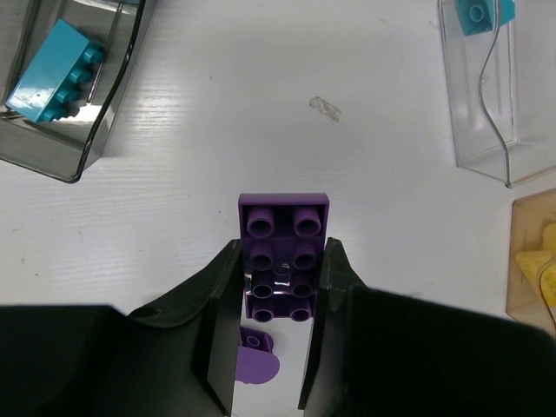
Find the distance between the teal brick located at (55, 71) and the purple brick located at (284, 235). 18.9 cm
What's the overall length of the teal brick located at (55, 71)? 6.4 cm
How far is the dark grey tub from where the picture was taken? 19.9 cm
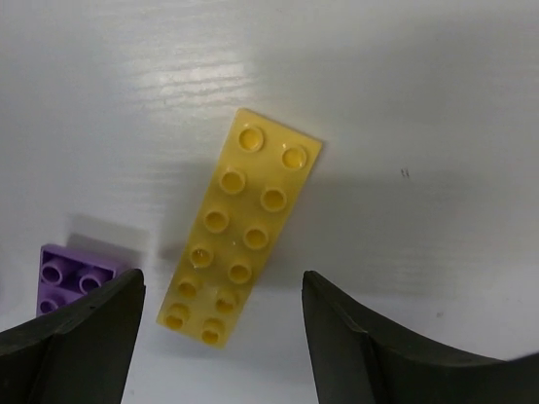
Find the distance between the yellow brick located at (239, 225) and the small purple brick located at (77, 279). 6.8 cm
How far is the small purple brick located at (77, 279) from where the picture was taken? 15.0 cm
